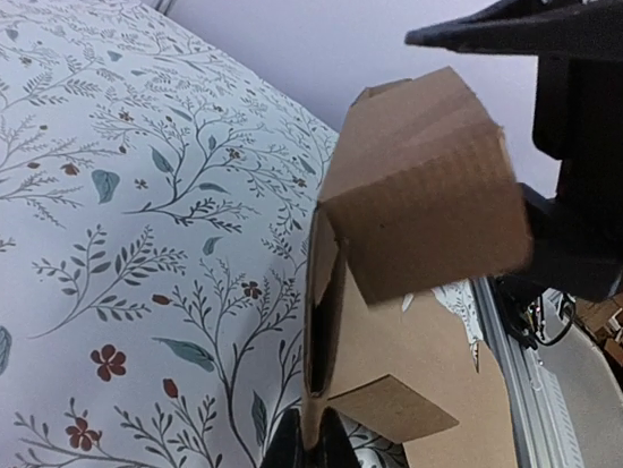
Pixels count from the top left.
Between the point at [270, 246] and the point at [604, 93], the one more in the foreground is the point at [604, 93].
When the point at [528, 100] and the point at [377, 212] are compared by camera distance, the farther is the point at [528, 100].
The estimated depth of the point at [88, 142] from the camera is 235 millimeters.
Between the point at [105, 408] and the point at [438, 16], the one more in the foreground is the point at [105, 408].
